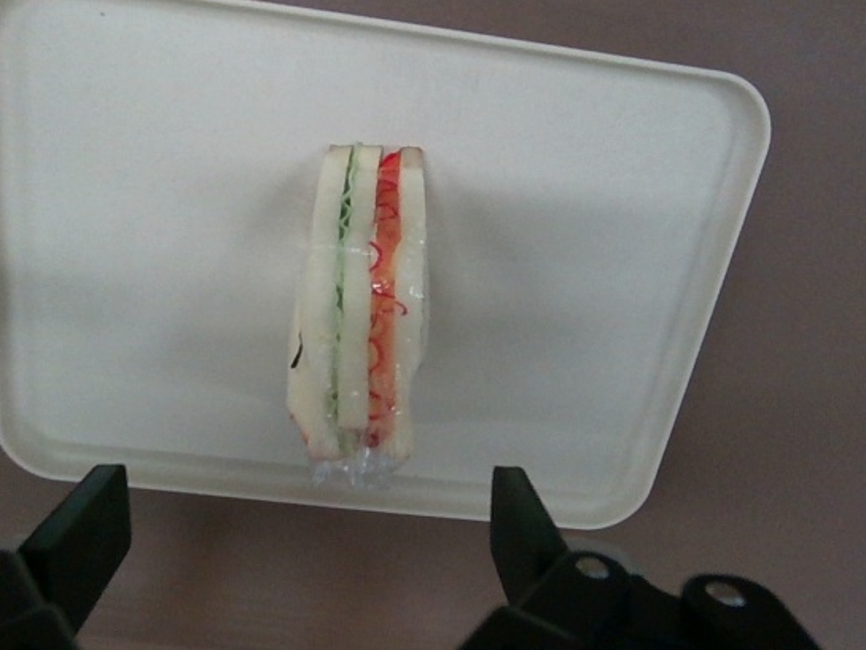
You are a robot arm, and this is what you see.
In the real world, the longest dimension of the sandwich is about 5.7 inches.
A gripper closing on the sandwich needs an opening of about 2.1 inches.
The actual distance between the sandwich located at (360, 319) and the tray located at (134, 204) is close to 5.6 inches.
